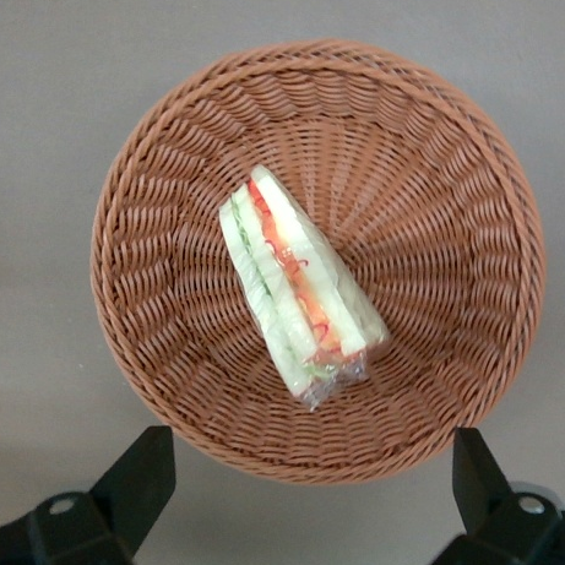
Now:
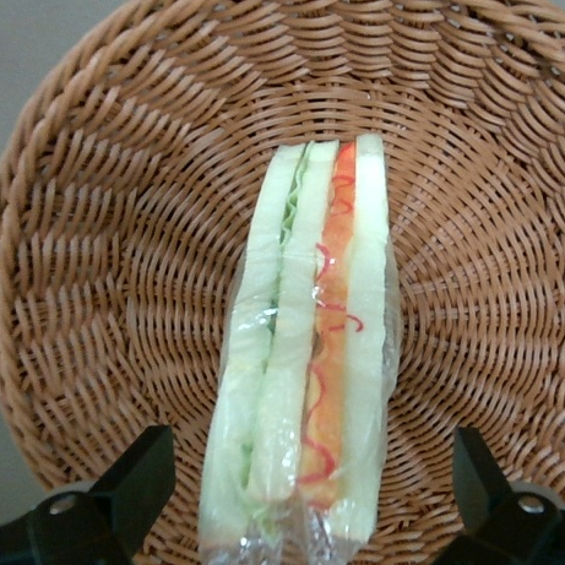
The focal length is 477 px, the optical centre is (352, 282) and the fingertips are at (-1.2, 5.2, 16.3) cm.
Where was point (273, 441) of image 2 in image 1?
[298, 337]
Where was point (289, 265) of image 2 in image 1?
[258, 259]
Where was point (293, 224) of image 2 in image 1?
[249, 240]
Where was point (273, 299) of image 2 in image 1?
[260, 279]
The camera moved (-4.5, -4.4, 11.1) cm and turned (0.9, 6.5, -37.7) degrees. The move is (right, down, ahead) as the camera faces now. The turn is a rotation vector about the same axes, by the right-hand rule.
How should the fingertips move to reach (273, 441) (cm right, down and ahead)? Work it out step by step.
Same point in image 1: (298, 337)
Lens distortion: small
Corrected for the turn = (298, 337) rotated by (-0.9, -6.5, 37.7) degrees = (220, 282)
Disparity in y = 282 − 441 = -159 px
Pixels from centre = 282 − 282 = 0 px
Depth = (focal length × move down − pixels from centre × move ahead) ÷ disparity = (477 × (-4.4) − 0 × 11.1) ÷ (-159) = (-2098.8 − 0) ÷ (-159) = -2098.8 ÷ (-159) = 13.2 cm
Right of the camera = (x − centre x) × depth ÷ focal length = (273 − 352) × 13.2 ÷ 477 = -2.2 cm
Down from the camera = (y − centre y) × depth ÷ focal length = (441 − 282) × 13.2 ÷ 477 = 4.4 cm
From the fingertips = (right, down, depth) − fingertips = (-2.2, 4.4, 13.2) − (-1.2, 5.2, 16.3) = (-1.0, -0.8, -3.1) cm
Between the fingers? maybe
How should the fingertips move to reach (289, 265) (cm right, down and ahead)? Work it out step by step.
Same point in image 1: (258, 259)
Lens distortion: small
Corrected for the turn = (258, 259) rotated by (-0.9, -6.5, 37.7) degrees = (237, 194)
Disparity in y = 194 − 265 = -71 px
Pixels from centre = 194 − 282 = -88 px
Depth = (focal length × move down − pixels from centre × move ahead) ÷ disparity = (477 × (-4.4) − (-88) × 11.1) ÷ (-71) = (-2098.8 − (-976.8)) ÷ (-71) = -1122 ÷ (-71) = 15.8 cm
Right of the camera = (x − centre x) × depth ÷ focal length = (289 − 352) × 15.8 ÷ 477 = -2.1 cm
Down from the camera = (y − centre y) × depth ÷ focal length = (265 − 282) × 15.8 ÷ 477 = -0.6 cm
From the fingertips = (right, down, depth) − fingertips = (-2.1, -0.6, 15.8) − (-1.2, 5.2, 16.3) = (-0.9, -5.8, -0.5) cm
Between the fingers? no
